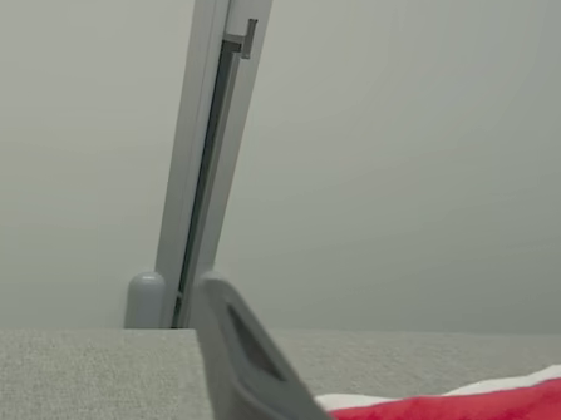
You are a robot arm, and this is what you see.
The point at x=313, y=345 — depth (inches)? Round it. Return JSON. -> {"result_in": 15}
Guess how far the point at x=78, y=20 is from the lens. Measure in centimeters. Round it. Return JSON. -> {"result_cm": 51}
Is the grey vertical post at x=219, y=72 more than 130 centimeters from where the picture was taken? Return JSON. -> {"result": false}
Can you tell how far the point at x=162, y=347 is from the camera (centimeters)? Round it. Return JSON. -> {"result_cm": 33}
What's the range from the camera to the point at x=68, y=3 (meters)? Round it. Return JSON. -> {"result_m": 0.50}
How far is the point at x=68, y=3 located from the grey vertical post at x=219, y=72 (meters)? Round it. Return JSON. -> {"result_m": 0.15}
